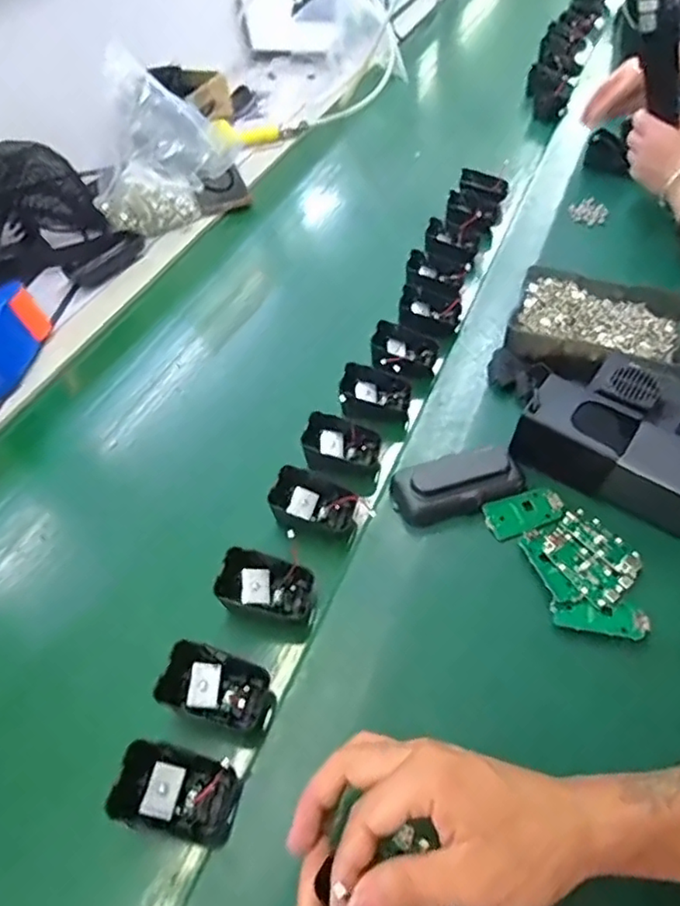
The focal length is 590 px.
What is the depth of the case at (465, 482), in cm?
48.7
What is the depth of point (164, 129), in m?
0.715
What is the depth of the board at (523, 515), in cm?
47.7
